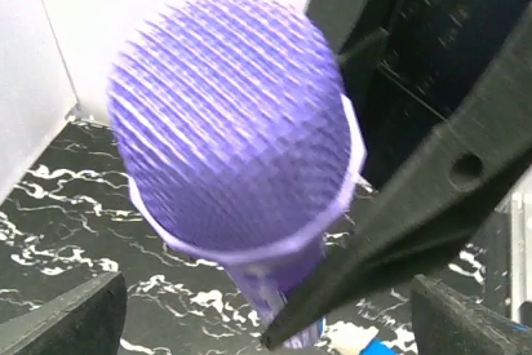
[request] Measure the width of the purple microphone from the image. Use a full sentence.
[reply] The breadth of the purple microphone is about 5.0 centimetres.
